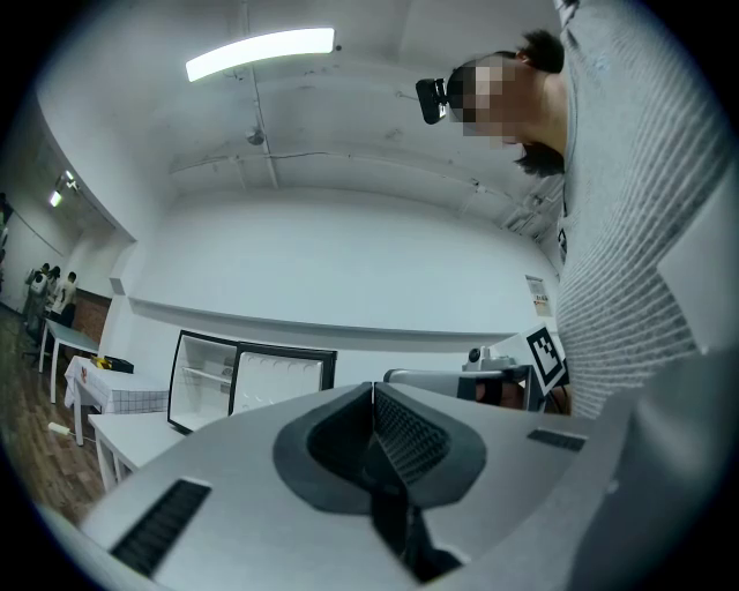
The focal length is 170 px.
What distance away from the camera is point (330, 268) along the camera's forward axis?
145.2 cm

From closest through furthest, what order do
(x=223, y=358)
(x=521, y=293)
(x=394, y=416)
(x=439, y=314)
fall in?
(x=394, y=416), (x=223, y=358), (x=439, y=314), (x=521, y=293)

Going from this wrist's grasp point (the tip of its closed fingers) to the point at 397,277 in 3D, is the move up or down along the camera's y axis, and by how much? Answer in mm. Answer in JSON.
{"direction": "up", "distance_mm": 197}

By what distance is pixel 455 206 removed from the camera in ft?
6.54

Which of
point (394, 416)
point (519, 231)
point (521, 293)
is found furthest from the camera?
point (519, 231)

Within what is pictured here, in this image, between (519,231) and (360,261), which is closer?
(360,261)

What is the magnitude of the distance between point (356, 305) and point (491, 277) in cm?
148.1

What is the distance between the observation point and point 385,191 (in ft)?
6.27

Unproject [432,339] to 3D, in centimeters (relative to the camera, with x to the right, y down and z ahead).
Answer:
(52.4, 39.0, 140.1)

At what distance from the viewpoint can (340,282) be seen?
4.633 ft

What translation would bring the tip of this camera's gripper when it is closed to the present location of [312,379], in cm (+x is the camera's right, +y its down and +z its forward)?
(-18.8, 21.2, 38.3)

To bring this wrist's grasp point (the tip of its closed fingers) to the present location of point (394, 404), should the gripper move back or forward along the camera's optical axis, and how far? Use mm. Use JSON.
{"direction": "back", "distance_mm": 25}

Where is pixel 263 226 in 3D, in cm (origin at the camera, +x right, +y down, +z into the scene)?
(-108.8, -68.7, 155.0)

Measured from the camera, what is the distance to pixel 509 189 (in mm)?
1695

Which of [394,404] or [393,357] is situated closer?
[394,404]

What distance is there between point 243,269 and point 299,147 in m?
1.42

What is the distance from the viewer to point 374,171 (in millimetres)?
1693

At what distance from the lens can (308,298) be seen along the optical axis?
132.0 cm

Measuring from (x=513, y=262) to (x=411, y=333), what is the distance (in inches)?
67.20

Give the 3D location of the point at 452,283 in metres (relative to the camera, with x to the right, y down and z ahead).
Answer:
(0.772, -0.101, 1.558)

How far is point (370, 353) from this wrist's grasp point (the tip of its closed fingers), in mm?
1261

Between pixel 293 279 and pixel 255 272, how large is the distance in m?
0.36

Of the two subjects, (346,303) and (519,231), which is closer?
(346,303)

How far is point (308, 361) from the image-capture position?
20.69 inches

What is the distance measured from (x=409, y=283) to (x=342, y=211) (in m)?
1.04

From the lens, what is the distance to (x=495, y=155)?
4.562ft

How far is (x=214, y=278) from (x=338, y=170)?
1692 mm
